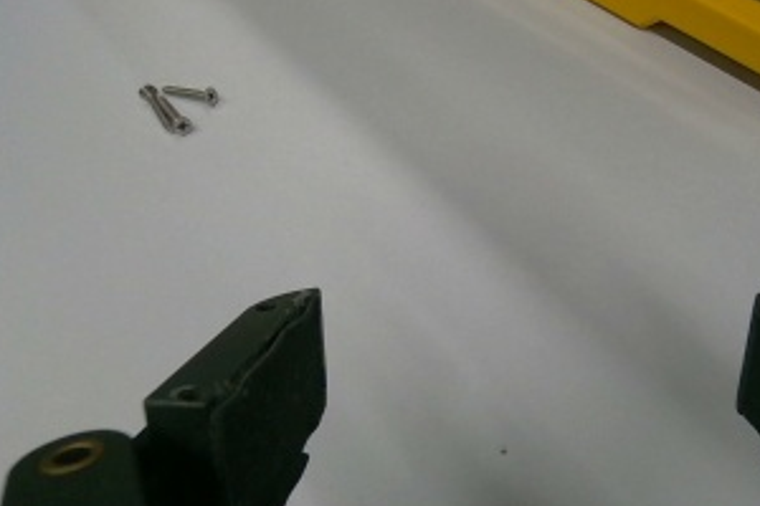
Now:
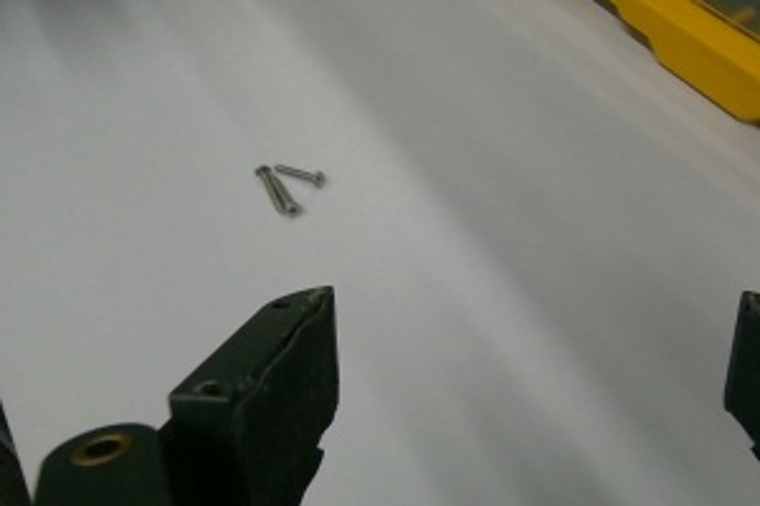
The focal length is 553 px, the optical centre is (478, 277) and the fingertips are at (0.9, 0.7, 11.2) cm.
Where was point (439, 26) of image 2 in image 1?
out of view
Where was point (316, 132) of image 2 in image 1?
[208, 55]
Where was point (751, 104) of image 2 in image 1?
[645, 7]
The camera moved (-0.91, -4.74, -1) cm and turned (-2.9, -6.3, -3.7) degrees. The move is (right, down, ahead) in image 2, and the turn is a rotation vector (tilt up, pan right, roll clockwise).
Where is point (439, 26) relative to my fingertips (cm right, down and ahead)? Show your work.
Same point in image 1: out of view, so can't triangulate
Depth ~ 27.9 cm
Right of the camera = (x - centre x) * depth / focal length = (439 - 478) * 27.9 / 553 = -2.0 cm
Down from the camera = (y - centre y) * depth / focal length = (26 - 277) * 27.9 / 553 = -12.7 cm
Offset = (right, down, depth) - fingertips = (-2.0, -12.7, 27.9) - (0.9, 0.7, 11.2) = (-2.9, -13.4, 16.7) cm
Between the fingers? no
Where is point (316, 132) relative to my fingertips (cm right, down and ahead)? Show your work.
Same point in image 1: (208, 55)
Lens distortion: small
With the camera's turn undone = (208, 55) rotated by (2.9, 6.3, 3.7) degrees = (290, 18)
Parallax in y = 18 - 132 = -114 px
Pixels from centre = 18 - 277 = -259 px
Depth = (focal length * move down - pixels from centre * move ahead) / parallax = (553 * (-4.74) - (-259) * (-1)) / (-114) = (-2621.22 - 259) / (-114) = -2880.22 / (-114) = 25.3 cm
Right of the camera = (x - centre x) * depth / focal length = (316 - 478) * 25.3 / 553 = -7.4 cm
Down from the camera = (y - centre y) * depth / focal length = (132 - 277) * 25.3 / 553 = -6.6 cm
Offset = (right, down, depth) - fingertips = (-7.4, -6.6, 25.3) - (0.9, 0.7, 11.2) = (-8.3, -7.3, 14.1) cm
Between the fingers? no
